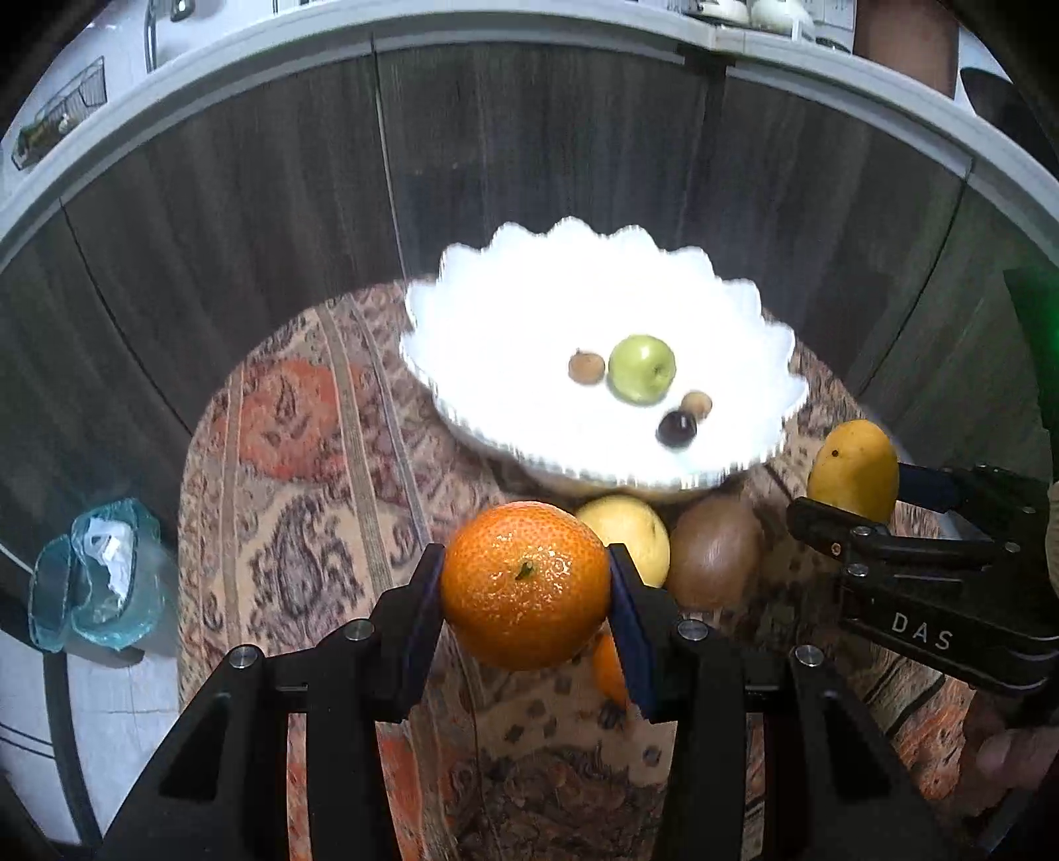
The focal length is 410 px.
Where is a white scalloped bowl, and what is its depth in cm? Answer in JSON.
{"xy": [505, 315], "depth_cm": 32.6}
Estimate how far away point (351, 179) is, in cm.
34.4
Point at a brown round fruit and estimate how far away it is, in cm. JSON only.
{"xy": [719, 539], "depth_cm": 18.2}
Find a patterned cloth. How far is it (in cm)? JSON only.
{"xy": [325, 467], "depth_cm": 25.4}
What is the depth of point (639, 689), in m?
0.07
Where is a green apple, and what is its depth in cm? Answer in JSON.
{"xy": [641, 369], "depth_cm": 25.9}
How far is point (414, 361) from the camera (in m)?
0.23
